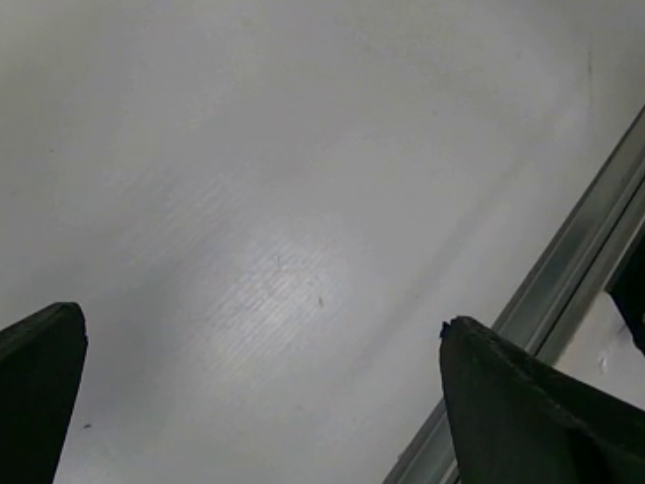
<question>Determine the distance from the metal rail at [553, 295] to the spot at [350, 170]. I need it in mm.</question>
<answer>Roughly 206 millimetres.</answer>
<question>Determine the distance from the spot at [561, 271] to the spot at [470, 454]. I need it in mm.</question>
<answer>Roughly 423 millimetres.</answer>
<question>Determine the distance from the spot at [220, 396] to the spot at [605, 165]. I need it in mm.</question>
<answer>Roughly 377 millimetres.</answer>
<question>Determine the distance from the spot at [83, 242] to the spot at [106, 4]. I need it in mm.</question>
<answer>Roughly 111 millimetres.</answer>
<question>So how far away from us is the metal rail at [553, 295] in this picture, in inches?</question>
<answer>Roughly 20.2 inches.</answer>
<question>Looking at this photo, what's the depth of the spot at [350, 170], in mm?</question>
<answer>It's roughly 400 millimetres from the lens.</answer>
